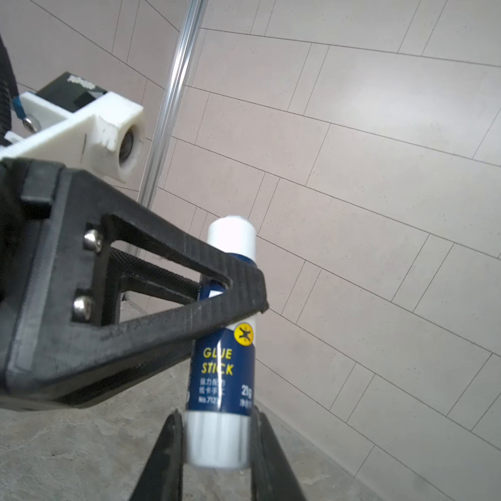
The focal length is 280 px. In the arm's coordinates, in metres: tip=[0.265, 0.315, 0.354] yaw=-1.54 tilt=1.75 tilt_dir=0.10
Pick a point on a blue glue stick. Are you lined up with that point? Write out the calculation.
Blue glue stick: pixel (224, 373)
Spot straight below the gripper: (214, 431)
Gap right in the image ≈ -0.002 m
Gap up in the image ≈ 0.009 m
Image right, in the arm's axes = (cos(yaw), sin(yaw)) = (cos(-1.54), sin(-1.54)) = (0.031, -1.000)
Image up, in the arm's axes = (-sin(yaw), cos(yaw)) = (1.000, 0.031)
Move = gap right × image right + gap up × image up = -0.002 × (0.031, -1.000) + 0.009 × (1.000, 0.031) = (0.009, 0.002) m
New position = tip + move = (0.265, 0.315) + (0.009, 0.002) = (0.274, 0.317) m
Length of the move = √(0.009² + 0.002²) = 0.009 m
Lined up (within 0.02 m)? 0.009 < 0.02, so yes
